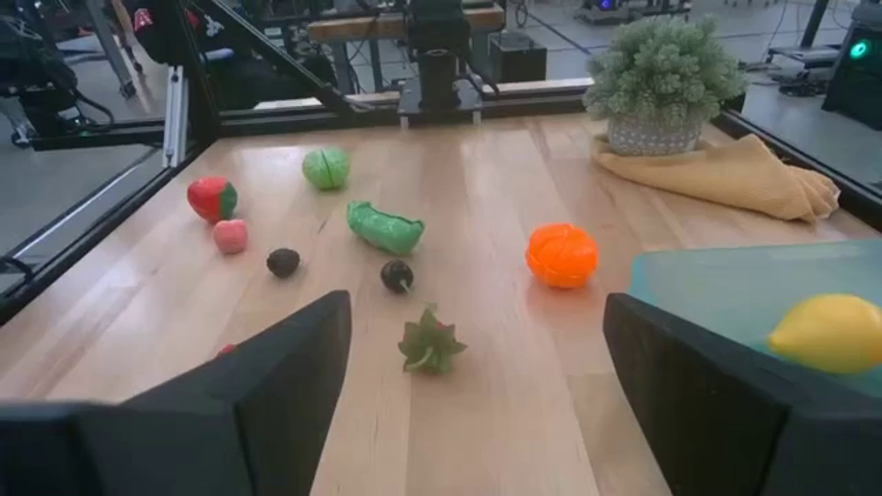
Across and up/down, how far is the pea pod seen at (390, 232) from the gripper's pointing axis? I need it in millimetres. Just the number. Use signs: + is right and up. [-52, -67]
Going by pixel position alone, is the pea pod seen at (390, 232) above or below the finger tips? above
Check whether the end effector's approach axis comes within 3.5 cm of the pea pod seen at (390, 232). no
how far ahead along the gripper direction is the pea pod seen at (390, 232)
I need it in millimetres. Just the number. 260
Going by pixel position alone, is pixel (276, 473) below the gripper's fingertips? yes
